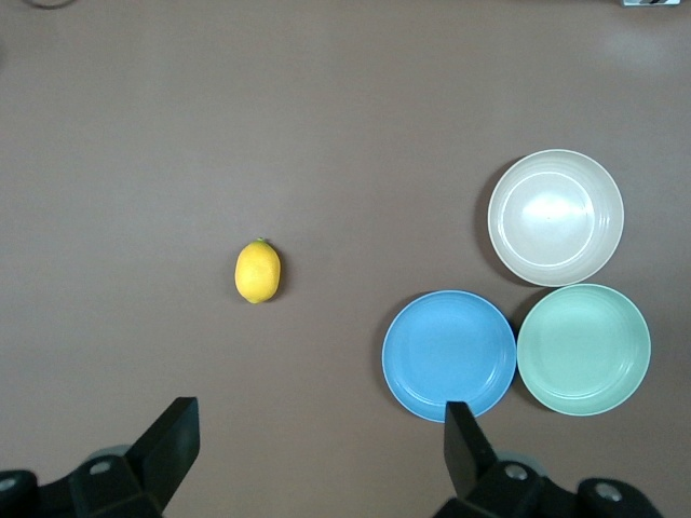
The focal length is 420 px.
**Question:** Drag the mint green plate located at 584,337 horizontally toward the nearest side edge of the frame. Which of its sides is at the back, left or right?
**Answer:** left

**Question:** If the lemon located at 257,269 were tagged 'large' and the mint green plate located at 584,337 tagged 'small', would the tags be wrong?
**Answer:** yes

